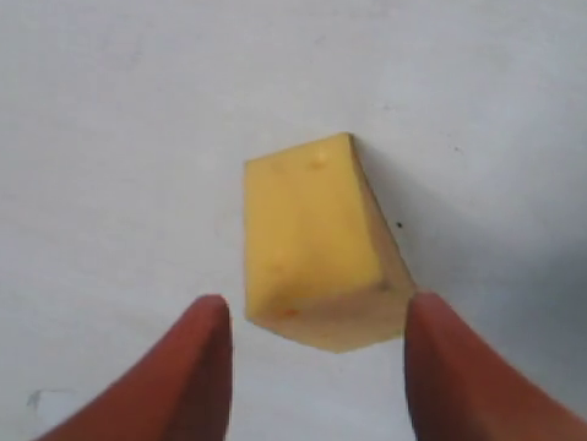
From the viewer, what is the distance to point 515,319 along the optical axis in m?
0.19

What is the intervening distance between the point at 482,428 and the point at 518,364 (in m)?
0.13

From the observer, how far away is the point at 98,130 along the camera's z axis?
6.68 inches

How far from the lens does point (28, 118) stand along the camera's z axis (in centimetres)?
17.0

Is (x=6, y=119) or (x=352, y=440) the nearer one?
(x=6, y=119)

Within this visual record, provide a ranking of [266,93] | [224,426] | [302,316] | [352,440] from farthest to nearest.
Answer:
[352,440]
[266,93]
[302,316]
[224,426]

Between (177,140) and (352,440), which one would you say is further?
(352,440)

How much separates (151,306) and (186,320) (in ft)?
0.32

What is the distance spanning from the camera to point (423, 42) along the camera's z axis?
14.9cm

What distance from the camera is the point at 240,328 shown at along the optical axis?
0.20 m

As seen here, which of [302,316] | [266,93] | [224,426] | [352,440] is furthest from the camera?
[352,440]

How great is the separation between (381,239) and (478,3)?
6.2 cm

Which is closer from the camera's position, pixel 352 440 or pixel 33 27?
pixel 33 27

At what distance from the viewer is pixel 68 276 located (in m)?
0.20

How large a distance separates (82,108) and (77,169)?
19 mm

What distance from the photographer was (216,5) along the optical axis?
0.15 m

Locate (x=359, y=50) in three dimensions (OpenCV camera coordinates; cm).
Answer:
(1.7, -4.3, 15.2)

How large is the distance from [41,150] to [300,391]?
114 millimetres

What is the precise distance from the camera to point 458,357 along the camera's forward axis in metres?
0.09

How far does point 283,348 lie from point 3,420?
0.363ft

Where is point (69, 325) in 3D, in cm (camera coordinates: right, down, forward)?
(-7.4, 3.4, 20.6)

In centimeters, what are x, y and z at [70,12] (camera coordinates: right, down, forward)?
(-5.7, -5.3, 15.4)

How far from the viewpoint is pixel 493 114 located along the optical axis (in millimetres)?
157
